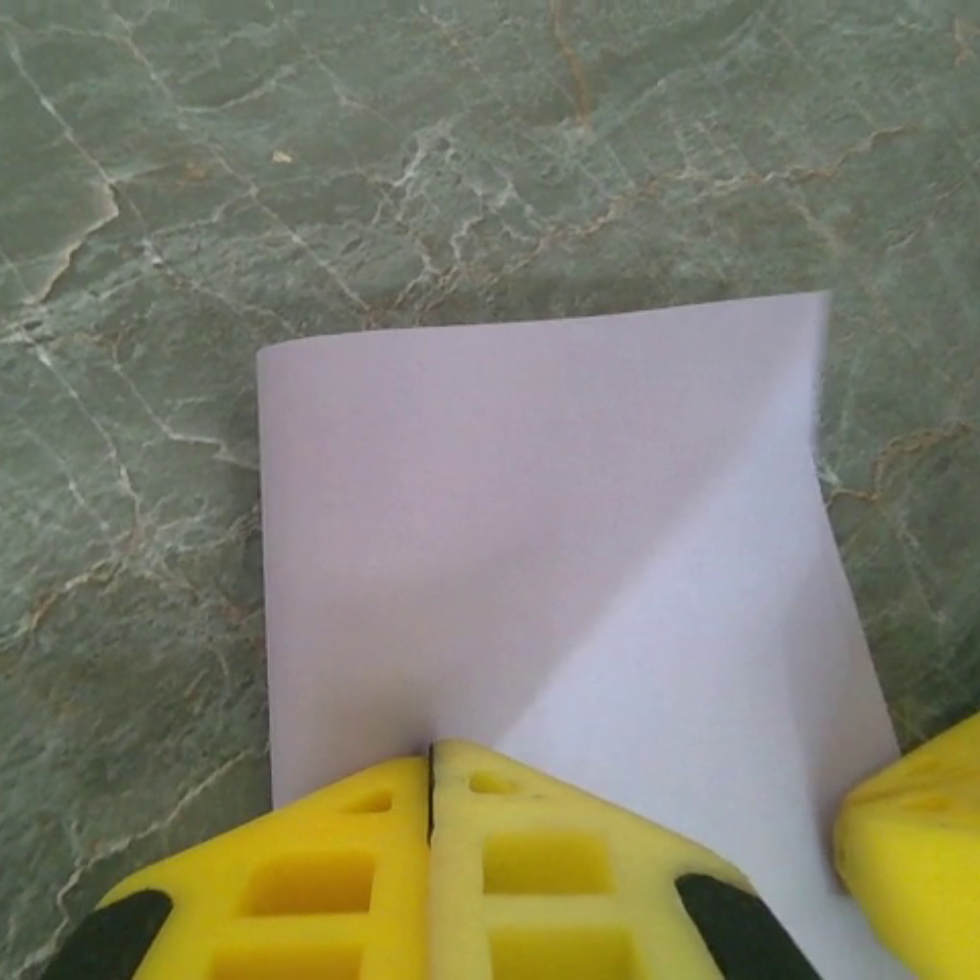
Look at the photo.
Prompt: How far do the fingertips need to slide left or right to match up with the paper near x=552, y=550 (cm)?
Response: Right 1.5 centimetres.

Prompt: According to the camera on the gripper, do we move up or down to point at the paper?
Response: Up.

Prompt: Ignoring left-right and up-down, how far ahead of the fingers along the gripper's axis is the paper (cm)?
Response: Roughly 2.8 centimetres.

